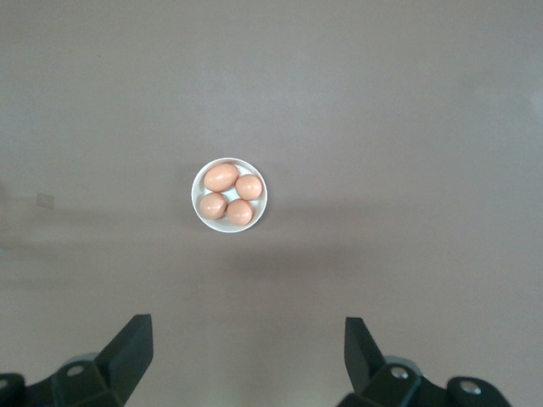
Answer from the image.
Operator: Does the width of the bowl at pixel (221,225) exceed 7.4 cm?
Robot: yep
Operator: Let's figure out how wide the brown egg at pixel (240,211) is. (Unit: centimeters) Digits only.
Robot: 4.1
